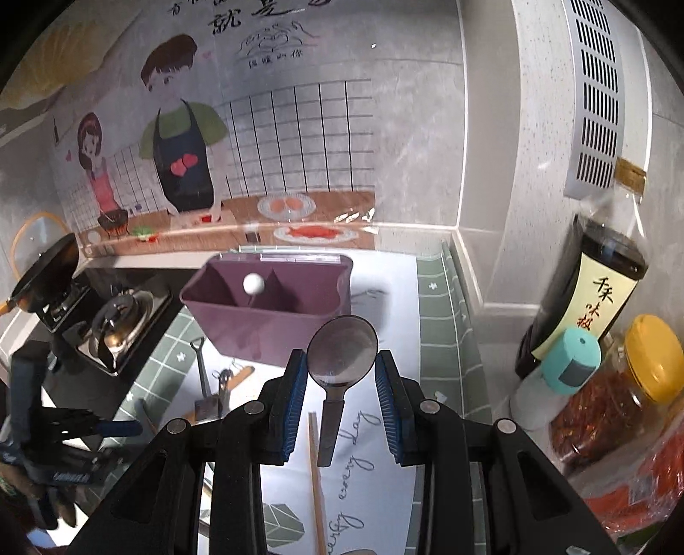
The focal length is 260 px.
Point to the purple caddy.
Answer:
(274, 308)

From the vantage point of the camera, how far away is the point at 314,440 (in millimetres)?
235

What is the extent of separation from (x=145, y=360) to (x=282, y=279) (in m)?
0.265

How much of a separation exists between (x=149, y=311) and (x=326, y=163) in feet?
1.368

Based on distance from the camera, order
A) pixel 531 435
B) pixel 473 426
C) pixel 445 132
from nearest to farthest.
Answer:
pixel 473 426 → pixel 531 435 → pixel 445 132

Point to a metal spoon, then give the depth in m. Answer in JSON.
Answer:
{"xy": [342, 352], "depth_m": 0.122}

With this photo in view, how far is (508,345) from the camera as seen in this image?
298 millimetres

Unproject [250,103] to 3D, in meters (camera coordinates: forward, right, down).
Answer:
(0.346, -0.155, -0.319)

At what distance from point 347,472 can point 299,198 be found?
430 millimetres

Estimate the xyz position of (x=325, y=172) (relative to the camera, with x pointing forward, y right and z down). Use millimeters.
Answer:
(417, -27, -201)

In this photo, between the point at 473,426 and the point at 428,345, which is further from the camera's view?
the point at 428,345

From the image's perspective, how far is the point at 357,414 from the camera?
25.7 cm

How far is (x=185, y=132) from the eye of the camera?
38.7cm

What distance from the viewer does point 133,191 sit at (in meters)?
0.496

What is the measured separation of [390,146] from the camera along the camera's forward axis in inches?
14.49

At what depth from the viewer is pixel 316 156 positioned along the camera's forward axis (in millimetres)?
400

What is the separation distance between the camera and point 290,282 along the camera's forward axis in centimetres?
31.0

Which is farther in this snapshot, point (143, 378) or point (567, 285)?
point (143, 378)

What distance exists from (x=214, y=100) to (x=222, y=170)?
145 millimetres
